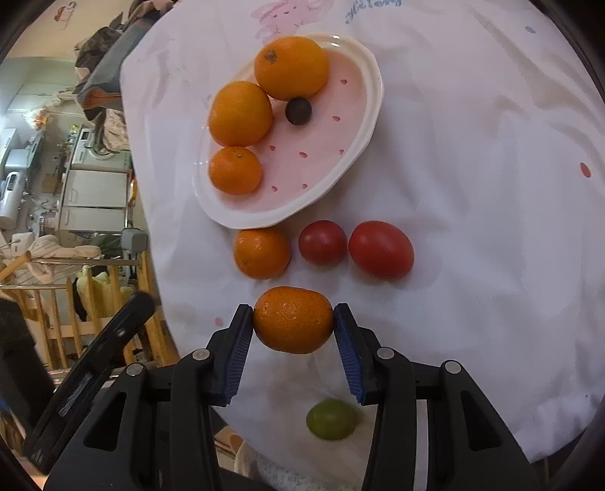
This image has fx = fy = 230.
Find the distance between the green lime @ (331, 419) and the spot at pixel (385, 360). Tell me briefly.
They're about 8.0 cm apart.
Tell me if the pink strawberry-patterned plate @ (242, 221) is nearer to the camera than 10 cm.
No
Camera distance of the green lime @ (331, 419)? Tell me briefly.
That's 11.5 cm.
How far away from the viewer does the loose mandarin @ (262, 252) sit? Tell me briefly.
About 15.6 cm.
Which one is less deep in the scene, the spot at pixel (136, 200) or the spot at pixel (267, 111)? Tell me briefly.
The spot at pixel (267, 111), I think.
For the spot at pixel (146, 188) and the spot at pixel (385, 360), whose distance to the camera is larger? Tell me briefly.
The spot at pixel (146, 188), by depth.
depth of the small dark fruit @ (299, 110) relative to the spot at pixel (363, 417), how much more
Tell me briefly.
The small dark fruit @ (299, 110) sits 4.3 cm further back.
